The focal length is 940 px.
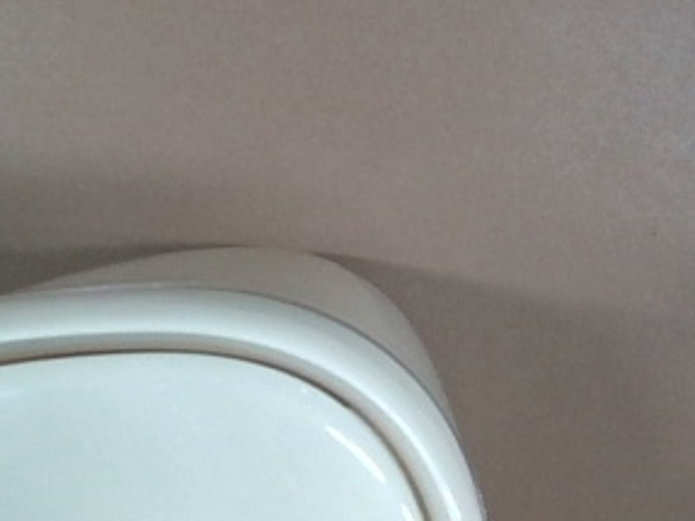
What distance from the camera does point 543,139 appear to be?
27.6cm

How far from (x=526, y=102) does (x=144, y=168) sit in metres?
0.114

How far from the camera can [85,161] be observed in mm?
286

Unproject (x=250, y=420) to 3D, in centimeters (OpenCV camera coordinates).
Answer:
(-1.5, 2.6, 15.1)

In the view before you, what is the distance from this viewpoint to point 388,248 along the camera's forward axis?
0.284 metres

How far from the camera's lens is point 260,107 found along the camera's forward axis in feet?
0.920

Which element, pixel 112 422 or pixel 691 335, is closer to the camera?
pixel 112 422

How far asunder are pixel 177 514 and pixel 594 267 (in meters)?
0.168

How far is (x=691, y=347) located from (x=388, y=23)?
0.136 meters

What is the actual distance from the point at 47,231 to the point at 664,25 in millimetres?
193

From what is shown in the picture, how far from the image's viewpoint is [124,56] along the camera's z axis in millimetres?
281

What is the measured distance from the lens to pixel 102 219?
28.8 cm

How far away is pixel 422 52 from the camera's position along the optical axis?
0.276m

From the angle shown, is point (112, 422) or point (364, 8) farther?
point (364, 8)

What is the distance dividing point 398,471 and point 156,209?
0.514ft

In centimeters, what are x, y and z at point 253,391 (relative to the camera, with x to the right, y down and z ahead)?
(-1.5, 2.1, 15.0)

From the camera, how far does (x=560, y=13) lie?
0.891 feet

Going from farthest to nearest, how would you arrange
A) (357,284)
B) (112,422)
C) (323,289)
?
(357,284), (323,289), (112,422)

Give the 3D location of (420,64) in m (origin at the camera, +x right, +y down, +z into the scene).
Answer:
(0.022, -0.058, 0.276)

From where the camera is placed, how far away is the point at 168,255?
0.272 metres

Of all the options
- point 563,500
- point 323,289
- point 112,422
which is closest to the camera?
point 112,422

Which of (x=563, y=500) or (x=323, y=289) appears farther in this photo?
(x=563, y=500)

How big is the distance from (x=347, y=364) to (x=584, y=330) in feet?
0.489
